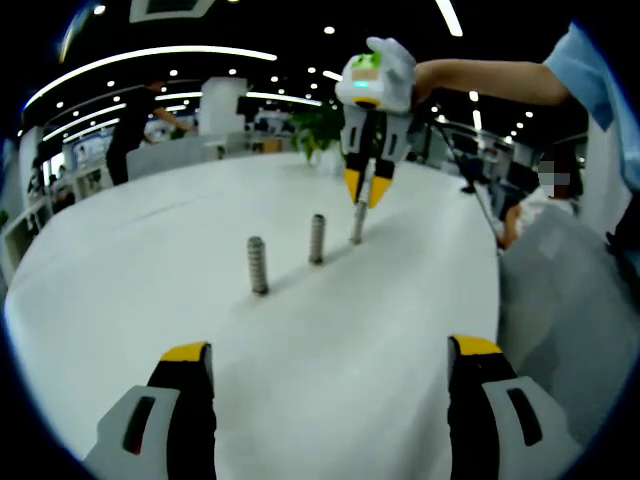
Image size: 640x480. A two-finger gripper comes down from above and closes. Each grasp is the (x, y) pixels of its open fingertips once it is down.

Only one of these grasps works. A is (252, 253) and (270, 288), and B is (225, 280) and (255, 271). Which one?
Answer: A

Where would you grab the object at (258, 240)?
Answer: [[227, 275], [287, 264]]

